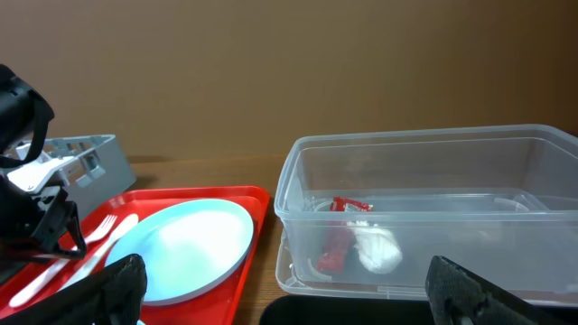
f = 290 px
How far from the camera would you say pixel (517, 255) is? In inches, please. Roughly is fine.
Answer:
9
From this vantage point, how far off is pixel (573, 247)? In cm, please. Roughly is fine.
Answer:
22
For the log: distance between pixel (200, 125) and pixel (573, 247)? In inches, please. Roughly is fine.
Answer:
23
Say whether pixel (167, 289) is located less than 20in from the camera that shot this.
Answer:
yes
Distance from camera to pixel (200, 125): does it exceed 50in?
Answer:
no
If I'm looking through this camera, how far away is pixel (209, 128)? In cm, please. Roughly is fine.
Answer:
63
